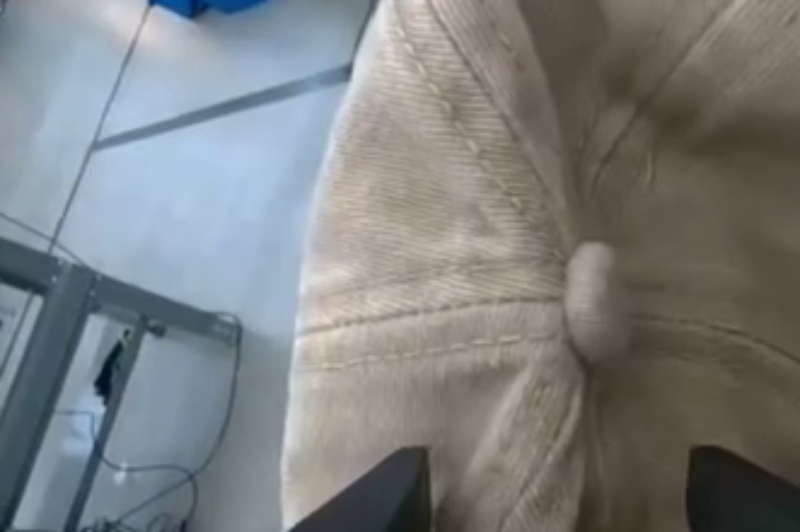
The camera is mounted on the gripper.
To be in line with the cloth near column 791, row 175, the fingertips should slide 4 cm to the right.
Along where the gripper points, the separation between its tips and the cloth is 3 cm.
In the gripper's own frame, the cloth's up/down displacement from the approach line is 4 cm up.
